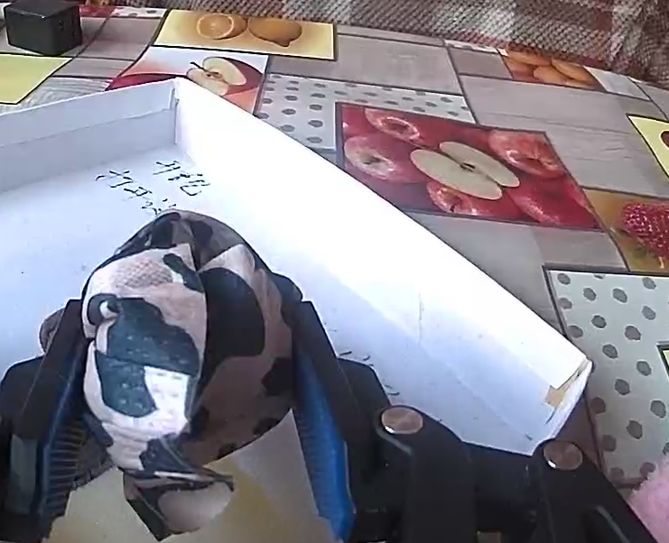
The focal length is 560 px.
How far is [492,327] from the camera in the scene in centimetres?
18.3

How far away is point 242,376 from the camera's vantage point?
0.097 meters

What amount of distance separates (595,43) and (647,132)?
200 mm

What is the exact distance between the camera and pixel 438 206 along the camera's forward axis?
0.297m

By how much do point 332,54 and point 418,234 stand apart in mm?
292

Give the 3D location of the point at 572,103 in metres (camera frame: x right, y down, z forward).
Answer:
(0.211, -0.130, 0.432)

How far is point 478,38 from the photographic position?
0.608 m

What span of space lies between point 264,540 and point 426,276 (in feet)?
0.356

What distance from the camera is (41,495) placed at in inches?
2.63

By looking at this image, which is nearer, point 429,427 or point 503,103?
point 429,427

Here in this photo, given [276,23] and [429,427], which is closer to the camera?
[429,427]

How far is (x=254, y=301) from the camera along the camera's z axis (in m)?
0.101

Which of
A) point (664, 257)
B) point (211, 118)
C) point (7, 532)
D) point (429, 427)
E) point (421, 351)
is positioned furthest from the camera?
point (664, 257)

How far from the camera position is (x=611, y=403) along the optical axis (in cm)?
21.2

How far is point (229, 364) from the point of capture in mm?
94

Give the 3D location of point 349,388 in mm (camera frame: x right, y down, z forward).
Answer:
(3, 20, 94)

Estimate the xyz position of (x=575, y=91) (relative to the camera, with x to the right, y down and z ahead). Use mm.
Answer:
(225, -146, 452)

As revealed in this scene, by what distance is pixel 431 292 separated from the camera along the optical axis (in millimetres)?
199

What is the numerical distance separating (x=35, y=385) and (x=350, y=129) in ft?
0.970

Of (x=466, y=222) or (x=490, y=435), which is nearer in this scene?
(x=490, y=435)

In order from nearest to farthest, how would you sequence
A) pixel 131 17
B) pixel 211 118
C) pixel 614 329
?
1. pixel 614 329
2. pixel 211 118
3. pixel 131 17

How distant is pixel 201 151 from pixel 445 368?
0.540ft

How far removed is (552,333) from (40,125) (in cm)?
24.0
